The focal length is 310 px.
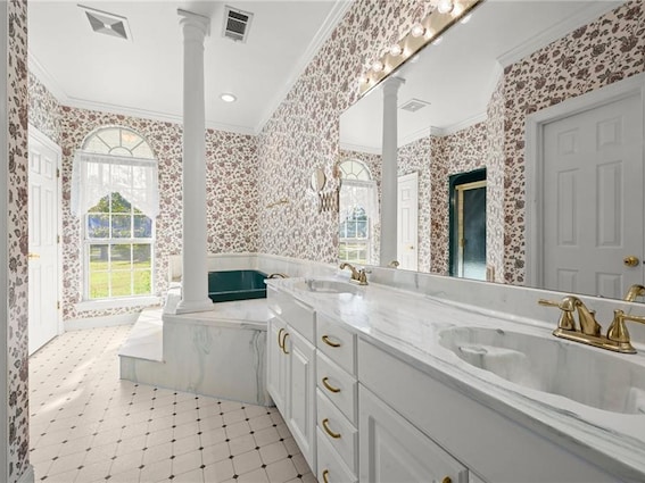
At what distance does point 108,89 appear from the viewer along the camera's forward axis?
3.52 meters

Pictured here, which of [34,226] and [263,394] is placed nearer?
[263,394]

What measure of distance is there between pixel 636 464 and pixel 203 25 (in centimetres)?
306

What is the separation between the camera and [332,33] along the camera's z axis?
2370mm

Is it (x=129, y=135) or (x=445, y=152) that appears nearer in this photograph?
(x=445, y=152)

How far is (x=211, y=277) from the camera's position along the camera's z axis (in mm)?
4247

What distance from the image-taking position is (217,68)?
3.03m

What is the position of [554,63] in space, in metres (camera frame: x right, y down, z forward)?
(0.70, -0.54, 0.90)

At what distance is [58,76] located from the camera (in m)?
3.27

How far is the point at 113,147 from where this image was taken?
4.04 meters

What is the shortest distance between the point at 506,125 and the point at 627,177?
0.42m

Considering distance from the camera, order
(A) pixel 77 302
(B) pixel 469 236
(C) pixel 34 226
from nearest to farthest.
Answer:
(B) pixel 469 236, (C) pixel 34 226, (A) pixel 77 302

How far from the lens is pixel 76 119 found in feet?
12.6

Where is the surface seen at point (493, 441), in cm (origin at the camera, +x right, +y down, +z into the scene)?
(31, 36, 54)

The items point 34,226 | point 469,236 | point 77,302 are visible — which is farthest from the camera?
point 77,302

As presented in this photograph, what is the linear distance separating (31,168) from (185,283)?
212 cm

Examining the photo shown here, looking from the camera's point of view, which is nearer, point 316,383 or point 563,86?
point 563,86

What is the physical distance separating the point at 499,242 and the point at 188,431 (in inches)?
78.5

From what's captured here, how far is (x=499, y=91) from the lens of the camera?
1.08m

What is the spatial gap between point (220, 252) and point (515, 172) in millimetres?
4093

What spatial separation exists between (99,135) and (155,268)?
181 cm

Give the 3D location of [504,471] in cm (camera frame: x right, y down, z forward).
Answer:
(32, 40, 52)

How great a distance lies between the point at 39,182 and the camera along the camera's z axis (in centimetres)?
322
